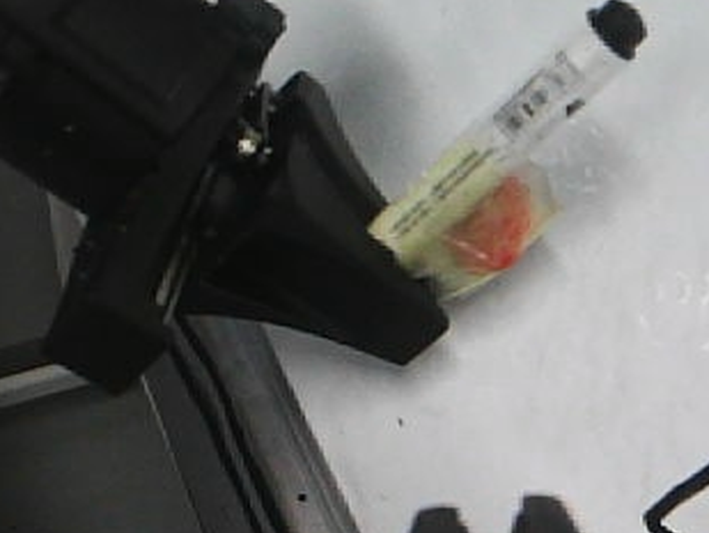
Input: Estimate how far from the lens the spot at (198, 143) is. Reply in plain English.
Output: The spot at (198, 143) is at a depth of 278 mm.
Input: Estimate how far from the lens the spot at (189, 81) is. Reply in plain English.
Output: The spot at (189, 81) is at a depth of 279 mm.
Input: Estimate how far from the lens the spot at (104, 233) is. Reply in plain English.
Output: The spot at (104, 233) is at a depth of 291 mm.
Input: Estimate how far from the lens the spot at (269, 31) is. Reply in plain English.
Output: The spot at (269, 31) is at a depth of 290 mm.
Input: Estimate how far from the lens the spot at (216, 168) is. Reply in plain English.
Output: The spot at (216, 168) is at a depth of 286 mm.
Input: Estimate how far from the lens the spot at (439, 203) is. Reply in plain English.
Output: The spot at (439, 203) is at a depth of 301 mm.
